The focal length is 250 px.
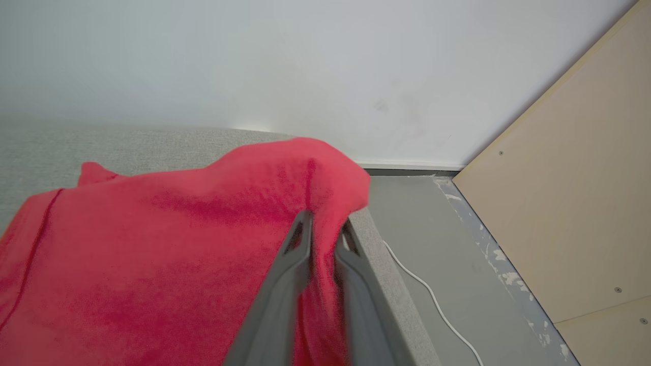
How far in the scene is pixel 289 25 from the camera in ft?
1.33

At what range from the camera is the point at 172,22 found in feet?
1.17

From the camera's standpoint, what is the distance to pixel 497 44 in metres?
0.54

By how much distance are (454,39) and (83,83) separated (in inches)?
26.78

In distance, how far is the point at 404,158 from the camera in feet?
2.67

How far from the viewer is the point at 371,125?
647 mm

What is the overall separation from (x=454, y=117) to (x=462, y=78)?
0.14 meters

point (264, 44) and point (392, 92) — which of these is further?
point (392, 92)

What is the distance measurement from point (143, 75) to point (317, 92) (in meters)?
0.31

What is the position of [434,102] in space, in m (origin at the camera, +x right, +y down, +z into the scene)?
(0.289, -0.208, 0.643)

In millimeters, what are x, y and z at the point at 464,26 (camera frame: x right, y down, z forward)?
(284, -316, 489)

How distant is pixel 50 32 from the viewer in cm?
31.8

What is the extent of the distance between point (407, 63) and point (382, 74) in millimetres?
56

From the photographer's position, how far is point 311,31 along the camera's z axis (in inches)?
16.57

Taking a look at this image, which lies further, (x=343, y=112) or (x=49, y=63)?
(x=343, y=112)

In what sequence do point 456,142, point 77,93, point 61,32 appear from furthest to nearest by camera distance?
point 456,142, point 77,93, point 61,32

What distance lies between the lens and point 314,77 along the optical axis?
49.3 centimetres

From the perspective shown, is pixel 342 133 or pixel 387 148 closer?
pixel 342 133

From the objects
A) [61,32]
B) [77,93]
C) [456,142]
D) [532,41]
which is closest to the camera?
[61,32]

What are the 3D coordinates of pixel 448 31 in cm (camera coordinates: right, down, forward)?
(25.2, -30.5, 49.1)

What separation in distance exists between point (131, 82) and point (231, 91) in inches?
6.21

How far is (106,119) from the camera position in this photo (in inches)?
17.18

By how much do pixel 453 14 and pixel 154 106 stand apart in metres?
0.59
